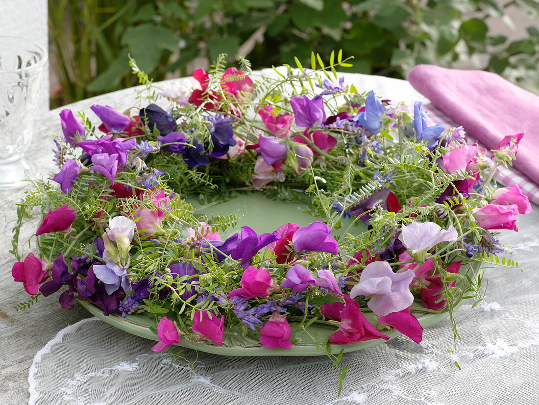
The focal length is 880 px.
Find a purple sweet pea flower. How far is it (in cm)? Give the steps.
Position in the image: (384, 288)
Edge pixels: (359, 280), (413, 297)
Span in the image = √((413 − 359)² + (297 − 280)²) = 57 px
Physical span ≈ 3.5 cm
Distance = focal length × physical span ÷ span in the image = 880 × 3.5 ÷ 57 = 54.0 cm
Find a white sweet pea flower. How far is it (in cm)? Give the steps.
Position in the image: (425, 236)
Edge pixels: (399, 238), (457, 233)
Span in the image = √((457 − 399)² + (238 − 233)²) = 58 px
Physical span ≈ 3.7 cm
Distance = focal length × physical span ÷ span in the image = 880 × 3.7 ÷ 58 = 56.1 cm
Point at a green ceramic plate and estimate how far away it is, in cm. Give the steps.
Position in the image: (243, 343)
Edge pixels: (84, 306), (445, 314)
Span in the image = √((445 − 84)² + (314 − 306)²) = 361 px
Physical span ≈ 23.9 cm
Distance = focal length × physical span ÷ span in the image = 880 × 23.9 ÷ 361 = 58.3 cm
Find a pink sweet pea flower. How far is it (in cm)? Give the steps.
Position in the image: (354, 325)
Edge pixels: (322, 305), (388, 340)
Span in the image = √((388 − 322)² + (340 − 305)²) = 75 px
Physical span ≈ 4.6 cm
Distance = focal length × physical span ÷ span in the image = 880 × 4.6 ÷ 75 = 54.0 cm
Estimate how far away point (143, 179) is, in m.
0.625
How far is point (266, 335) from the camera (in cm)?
54.5
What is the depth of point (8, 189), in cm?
75.3
